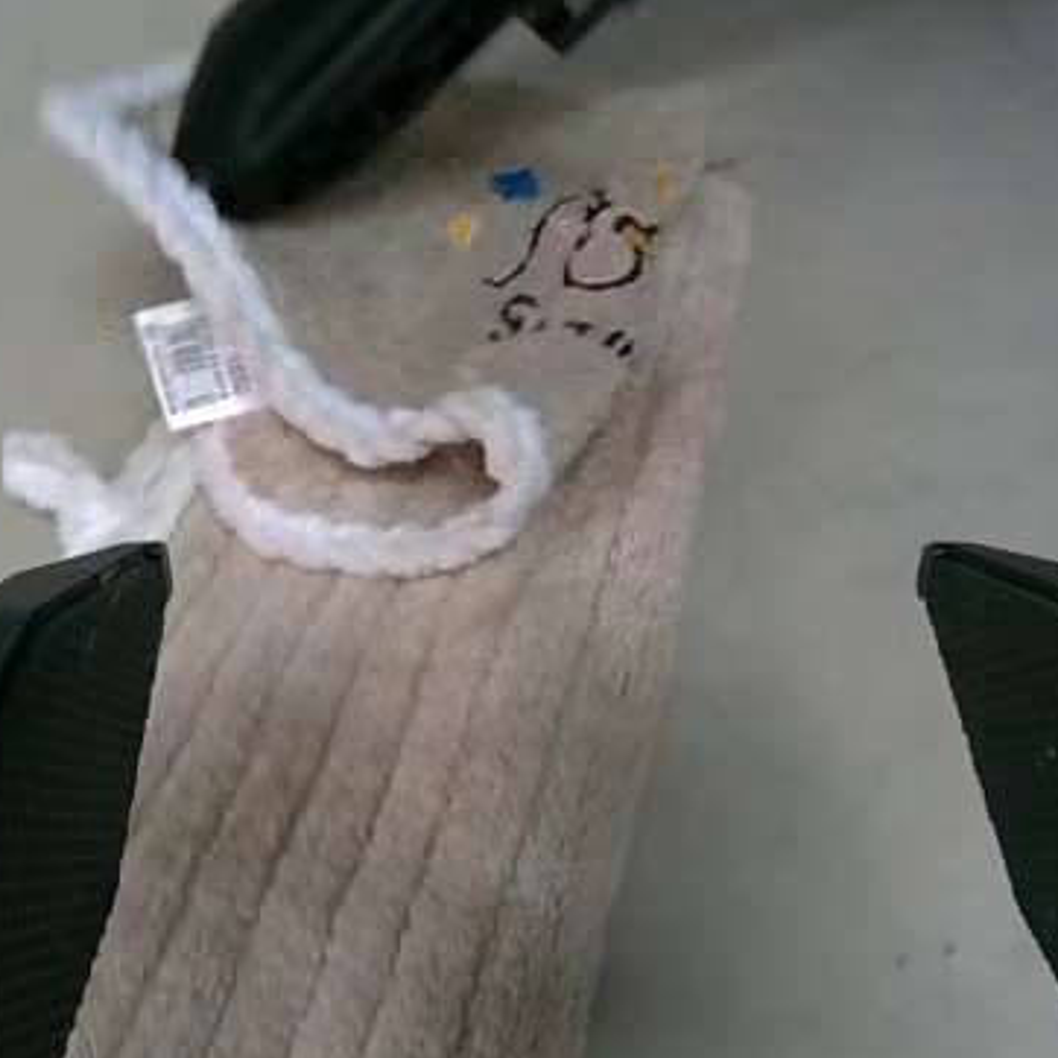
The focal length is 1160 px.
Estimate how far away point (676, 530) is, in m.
0.20
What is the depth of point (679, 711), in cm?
18.1
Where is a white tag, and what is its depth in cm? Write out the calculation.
Pixel: (194, 358)
Edge pixels: (173, 302), (214, 421)
Apparent size = √((214 - 173)² + (421 - 302)²) = 126 px
True size ≈ 2.5 cm
Depth = focal length × true size / apparent size = 1160 × 2.5 / 126 = 23.0 cm
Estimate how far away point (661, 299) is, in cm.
23.7
